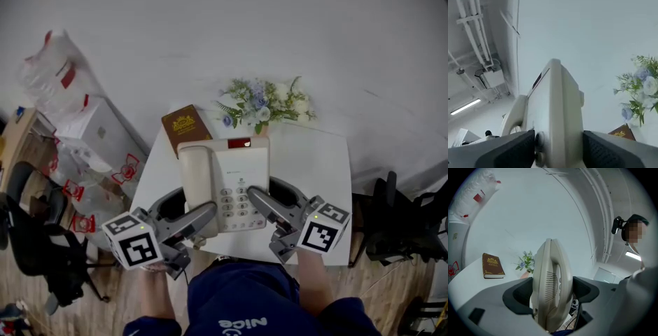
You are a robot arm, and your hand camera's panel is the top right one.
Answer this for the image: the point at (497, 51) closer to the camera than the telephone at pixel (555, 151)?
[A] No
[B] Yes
[A]
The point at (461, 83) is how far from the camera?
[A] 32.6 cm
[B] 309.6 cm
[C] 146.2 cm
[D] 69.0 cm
[B]
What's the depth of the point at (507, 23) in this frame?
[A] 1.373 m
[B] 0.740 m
[A]
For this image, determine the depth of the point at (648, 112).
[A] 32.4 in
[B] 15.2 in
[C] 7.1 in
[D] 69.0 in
[B]
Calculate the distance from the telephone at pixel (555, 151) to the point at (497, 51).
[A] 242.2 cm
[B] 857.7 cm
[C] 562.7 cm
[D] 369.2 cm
[D]
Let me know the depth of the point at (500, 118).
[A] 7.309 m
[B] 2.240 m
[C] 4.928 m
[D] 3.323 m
[C]
